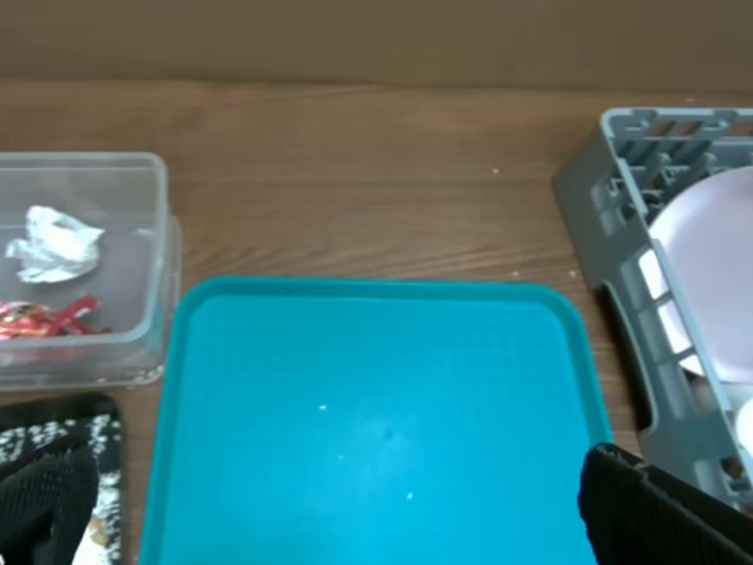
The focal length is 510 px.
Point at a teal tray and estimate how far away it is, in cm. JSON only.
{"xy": [381, 421], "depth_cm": 47.1}
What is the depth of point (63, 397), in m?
0.439
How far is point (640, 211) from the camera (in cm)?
48.2
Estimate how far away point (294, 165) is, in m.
0.607
